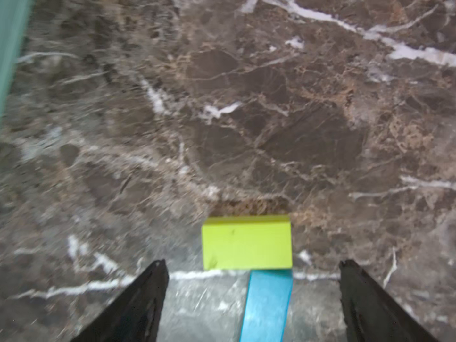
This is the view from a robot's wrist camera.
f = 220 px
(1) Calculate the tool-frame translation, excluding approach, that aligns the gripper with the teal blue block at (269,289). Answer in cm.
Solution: To center the teal blue block at (269,289) on the tool axis, the gripper moves 1.1 cm to the right and 5.6 cm down.
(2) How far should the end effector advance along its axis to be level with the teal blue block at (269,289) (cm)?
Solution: Counting only the direction the gripper points, the teal blue block at (269,289) is ahead of the jaw tips by 2.9 cm.
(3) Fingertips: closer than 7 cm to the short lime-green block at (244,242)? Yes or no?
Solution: Yes.
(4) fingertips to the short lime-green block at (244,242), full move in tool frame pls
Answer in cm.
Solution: The hand-frame displacement from the fingertips to the short lime-green block at (244,242) is 0.6 cm to the left, 2.9 cm down and 4.2 cm forward.
